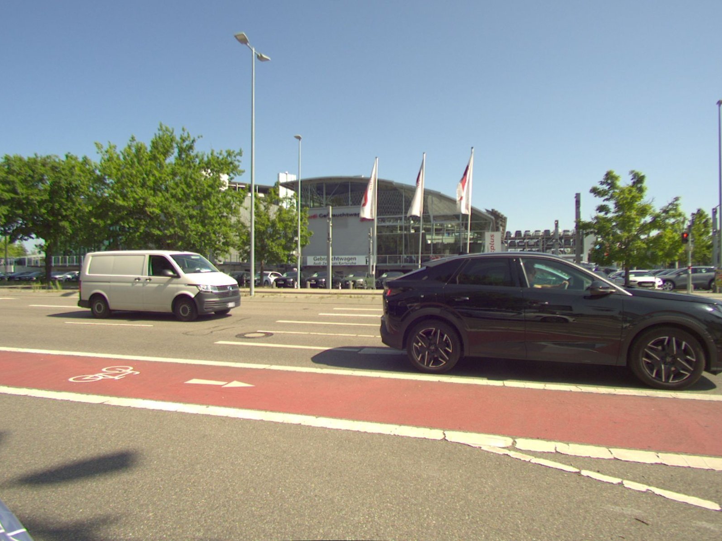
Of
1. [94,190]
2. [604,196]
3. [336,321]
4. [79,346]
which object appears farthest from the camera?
[94,190]

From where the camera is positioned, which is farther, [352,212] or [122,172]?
[352,212]

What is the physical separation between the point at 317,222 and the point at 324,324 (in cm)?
4047

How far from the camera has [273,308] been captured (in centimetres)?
1582

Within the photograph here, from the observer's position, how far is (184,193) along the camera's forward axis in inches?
1284

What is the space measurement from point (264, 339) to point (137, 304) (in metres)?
5.09

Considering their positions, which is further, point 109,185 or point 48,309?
point 109,185

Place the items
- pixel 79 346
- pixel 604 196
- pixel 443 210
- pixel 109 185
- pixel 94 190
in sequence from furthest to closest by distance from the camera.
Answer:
pixel 443 210 > pixel 109 185 > pixel 94 190 > pixel 604 196 > pixel 79 346

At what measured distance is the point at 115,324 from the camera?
11909 mm

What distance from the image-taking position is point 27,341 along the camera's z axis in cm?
926

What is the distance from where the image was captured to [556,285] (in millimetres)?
6914

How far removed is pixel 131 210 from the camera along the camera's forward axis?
1231 inches

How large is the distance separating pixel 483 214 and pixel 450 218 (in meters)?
3.58

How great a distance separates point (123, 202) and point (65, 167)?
11148 millimetres

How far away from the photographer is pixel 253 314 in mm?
14012

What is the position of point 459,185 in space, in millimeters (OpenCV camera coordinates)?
(6061, -5136, 28297)

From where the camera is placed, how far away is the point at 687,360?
5.33 meters

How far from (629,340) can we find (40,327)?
41.8ft

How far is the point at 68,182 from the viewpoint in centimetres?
3485

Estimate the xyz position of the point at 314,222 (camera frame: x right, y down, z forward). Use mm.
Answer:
(-5405, -5367, 51363)

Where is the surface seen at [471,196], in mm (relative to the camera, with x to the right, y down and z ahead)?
(6907, -4538, 28657)

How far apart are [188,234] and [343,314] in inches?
942
